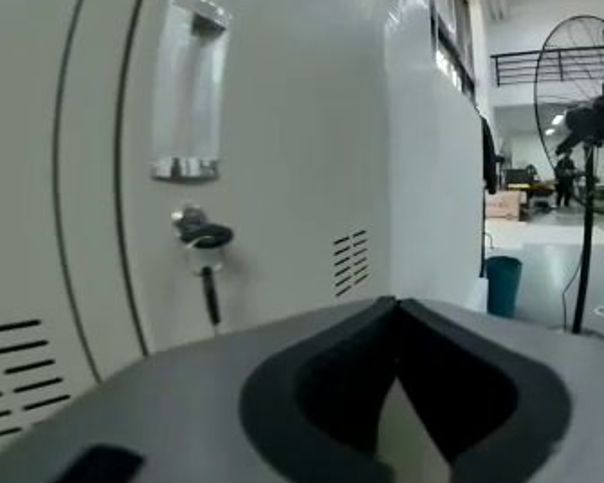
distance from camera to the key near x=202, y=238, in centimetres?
14.9 cm
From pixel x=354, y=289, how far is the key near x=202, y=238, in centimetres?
20.3 cm
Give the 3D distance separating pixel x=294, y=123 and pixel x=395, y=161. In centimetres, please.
20.2 cm
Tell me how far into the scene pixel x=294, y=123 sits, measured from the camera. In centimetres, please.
21.3 cm
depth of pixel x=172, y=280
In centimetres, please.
16.3 cm
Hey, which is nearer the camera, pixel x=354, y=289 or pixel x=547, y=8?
Pixel x=354, y=289
